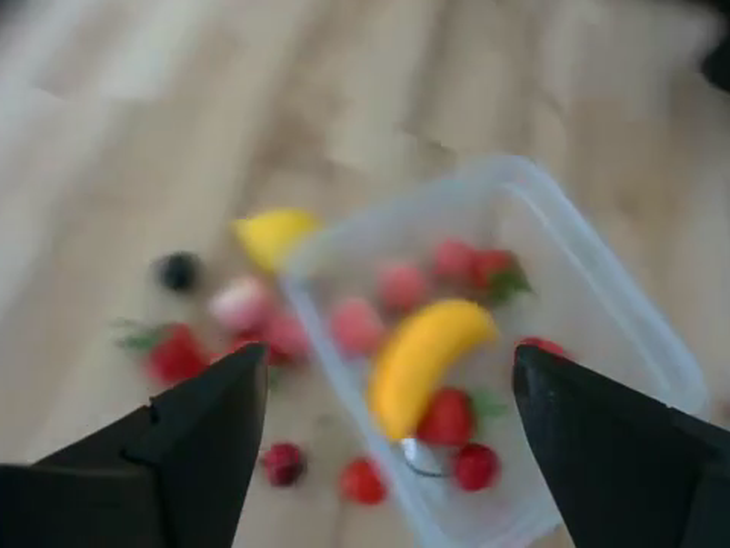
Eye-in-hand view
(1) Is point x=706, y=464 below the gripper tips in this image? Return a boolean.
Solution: true
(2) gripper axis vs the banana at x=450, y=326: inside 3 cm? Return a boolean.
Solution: false
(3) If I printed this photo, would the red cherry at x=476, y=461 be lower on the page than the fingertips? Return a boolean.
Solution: true
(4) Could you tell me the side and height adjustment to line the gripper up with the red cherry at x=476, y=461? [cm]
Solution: right by 5.7 and down by 12.4
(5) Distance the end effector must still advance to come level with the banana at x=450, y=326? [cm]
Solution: 15.5
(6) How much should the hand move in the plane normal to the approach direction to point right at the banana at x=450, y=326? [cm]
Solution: right by 4.7 and down by 6.5
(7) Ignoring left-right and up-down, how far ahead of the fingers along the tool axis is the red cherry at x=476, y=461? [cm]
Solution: 11.3
